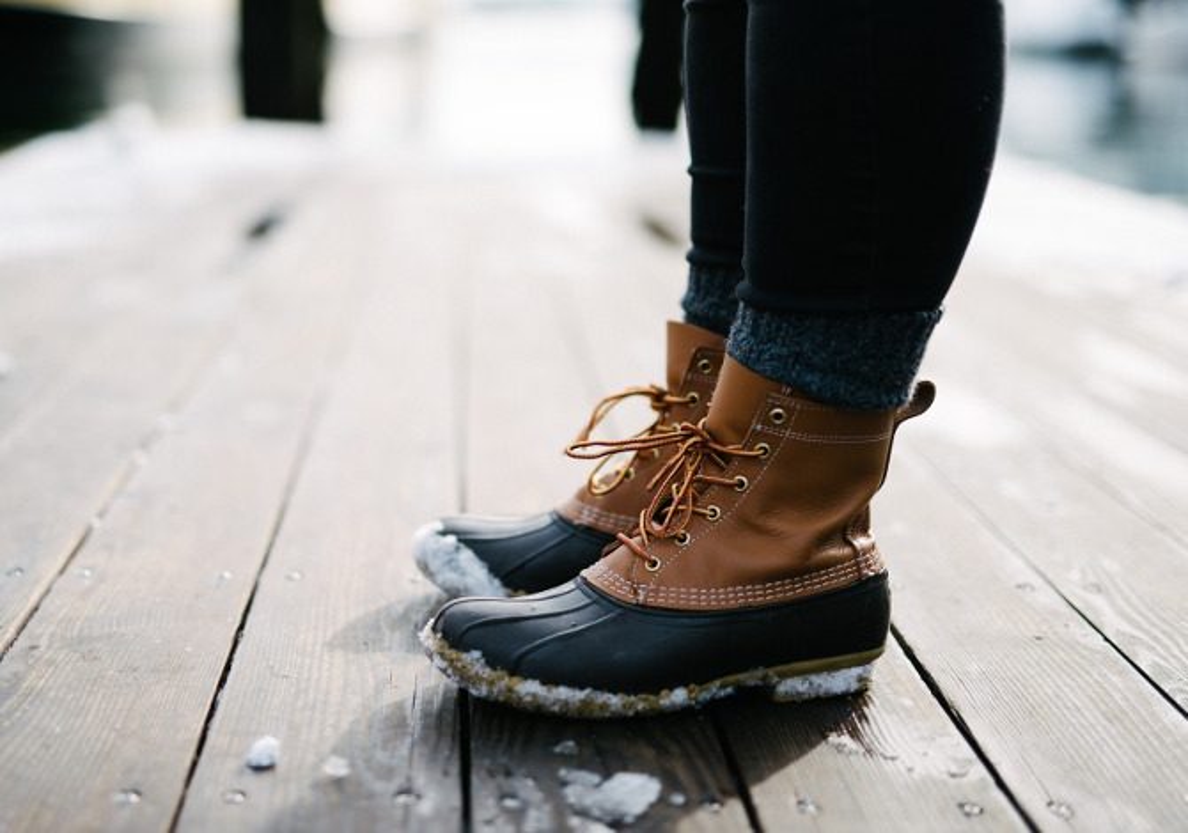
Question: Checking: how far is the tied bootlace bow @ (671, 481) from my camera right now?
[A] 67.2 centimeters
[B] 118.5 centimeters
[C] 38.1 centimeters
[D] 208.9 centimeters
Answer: B

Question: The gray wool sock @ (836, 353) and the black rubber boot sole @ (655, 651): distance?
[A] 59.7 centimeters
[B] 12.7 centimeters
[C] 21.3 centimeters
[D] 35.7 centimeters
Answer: C

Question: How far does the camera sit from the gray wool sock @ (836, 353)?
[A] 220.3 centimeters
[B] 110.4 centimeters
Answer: B

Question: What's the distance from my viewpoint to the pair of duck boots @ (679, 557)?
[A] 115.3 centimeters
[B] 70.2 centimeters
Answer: A

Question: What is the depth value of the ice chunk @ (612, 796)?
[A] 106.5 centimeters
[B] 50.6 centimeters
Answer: A

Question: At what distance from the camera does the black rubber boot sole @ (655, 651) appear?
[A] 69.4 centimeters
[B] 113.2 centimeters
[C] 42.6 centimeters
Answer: B

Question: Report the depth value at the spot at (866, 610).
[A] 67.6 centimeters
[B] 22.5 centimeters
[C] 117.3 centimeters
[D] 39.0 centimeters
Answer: C

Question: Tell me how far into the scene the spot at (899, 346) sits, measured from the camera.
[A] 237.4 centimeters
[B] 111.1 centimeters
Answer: B

